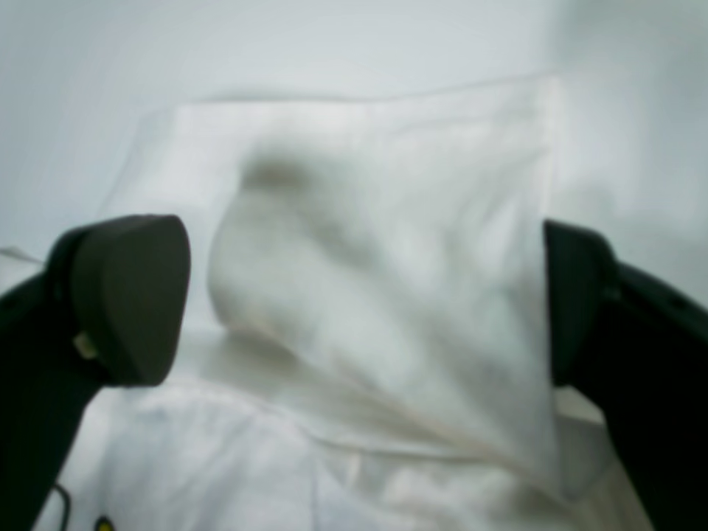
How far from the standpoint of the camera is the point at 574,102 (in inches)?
4.53

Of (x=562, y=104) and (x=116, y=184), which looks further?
(x=116, y=184)

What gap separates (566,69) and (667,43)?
2.5 cm

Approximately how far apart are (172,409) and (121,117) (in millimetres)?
121

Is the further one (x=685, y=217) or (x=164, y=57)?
(x=164, y=57)

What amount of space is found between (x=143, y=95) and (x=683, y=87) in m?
0.185

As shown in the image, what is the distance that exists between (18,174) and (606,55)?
0.772 feet

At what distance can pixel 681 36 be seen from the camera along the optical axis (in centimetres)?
10.9

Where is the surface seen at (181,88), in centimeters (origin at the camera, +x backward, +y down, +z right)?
(-16.0, -7.1, -6.9)

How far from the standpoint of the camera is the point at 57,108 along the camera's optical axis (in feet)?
0.589

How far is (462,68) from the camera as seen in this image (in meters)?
0.127

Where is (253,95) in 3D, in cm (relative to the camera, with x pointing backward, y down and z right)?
(-14.8, -6.3, -3.7)

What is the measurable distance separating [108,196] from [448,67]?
14.0cm

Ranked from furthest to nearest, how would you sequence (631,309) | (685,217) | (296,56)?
(296,56)
(685,217)
(631,309)

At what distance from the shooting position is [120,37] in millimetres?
174

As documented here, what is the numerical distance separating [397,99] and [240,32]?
0.072 metres

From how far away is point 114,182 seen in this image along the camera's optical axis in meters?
0.163

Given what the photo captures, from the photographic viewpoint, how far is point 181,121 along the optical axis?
156mm

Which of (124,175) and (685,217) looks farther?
(124,175)

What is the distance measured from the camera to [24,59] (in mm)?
192

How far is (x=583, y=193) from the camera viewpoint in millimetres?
111

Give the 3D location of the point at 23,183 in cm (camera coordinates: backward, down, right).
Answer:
(-17.9, -3.8, -15.1)

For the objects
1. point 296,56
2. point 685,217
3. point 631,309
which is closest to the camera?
point 631,309
